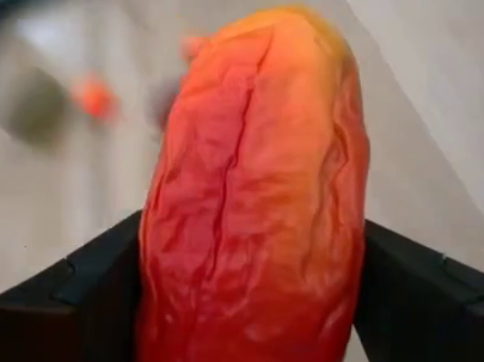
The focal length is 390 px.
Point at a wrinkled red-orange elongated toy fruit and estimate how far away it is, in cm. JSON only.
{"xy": [252, 191], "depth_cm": 7.6}
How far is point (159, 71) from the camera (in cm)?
37.5
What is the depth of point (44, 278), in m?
0.065
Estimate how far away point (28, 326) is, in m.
0.045
